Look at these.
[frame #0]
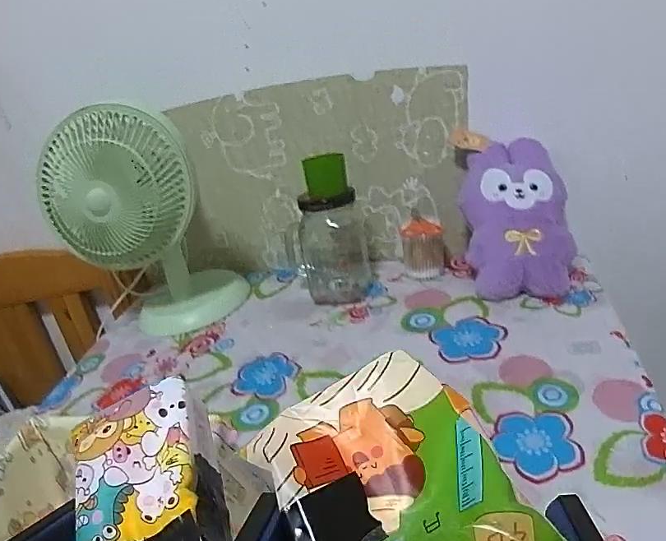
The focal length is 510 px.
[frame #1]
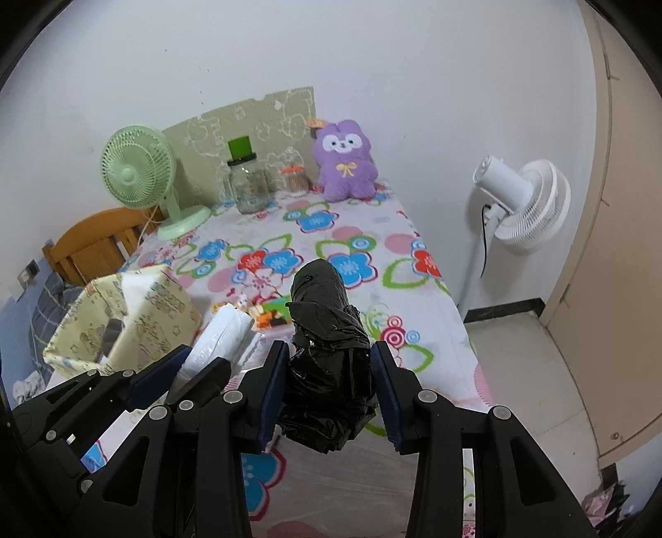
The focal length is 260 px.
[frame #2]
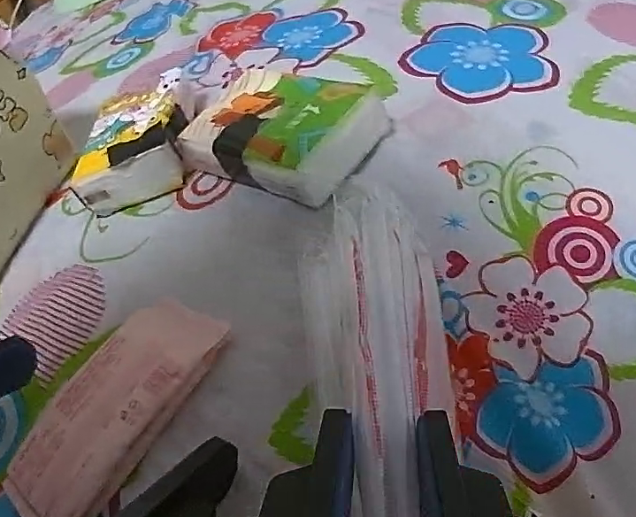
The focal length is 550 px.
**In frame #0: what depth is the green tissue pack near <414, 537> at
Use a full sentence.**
Looking through the camera, the green tissue pack near <414, 537> is about 96 mm away.

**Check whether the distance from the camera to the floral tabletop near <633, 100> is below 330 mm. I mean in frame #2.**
Yes.

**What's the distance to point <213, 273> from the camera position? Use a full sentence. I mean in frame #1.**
Point <213, 273> lies at roughly 410 mm from the camera.

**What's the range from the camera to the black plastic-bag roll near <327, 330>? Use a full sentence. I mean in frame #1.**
Seen from the camera, the black plastic-bag roll near <327, 330> lies at a depth of 117 mm.

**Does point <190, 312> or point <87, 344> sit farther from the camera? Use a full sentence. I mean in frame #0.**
Between point <190, 312> and point <87, 344>, the one lying at greater depth is point <87, 344>.

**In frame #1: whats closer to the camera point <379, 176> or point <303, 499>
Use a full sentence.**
Of point <379, 176> and point <303, 499>, nearest the camera position is point <303, 499>.

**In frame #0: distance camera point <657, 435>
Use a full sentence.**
The image puts point <657, 435> at a depth of 344 mm.

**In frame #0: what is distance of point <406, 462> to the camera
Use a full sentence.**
The distance from the camera to point <406, 462> is 110 mm.

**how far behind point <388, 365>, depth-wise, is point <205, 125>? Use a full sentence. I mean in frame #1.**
The additional distance from the camera to point <205, 125>, beyond point <388, 365>, is 456 mm.

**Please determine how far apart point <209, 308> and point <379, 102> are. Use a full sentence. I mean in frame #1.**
The 3D distance between point <209, 308> and point <379, 102> comes to 623 mm.

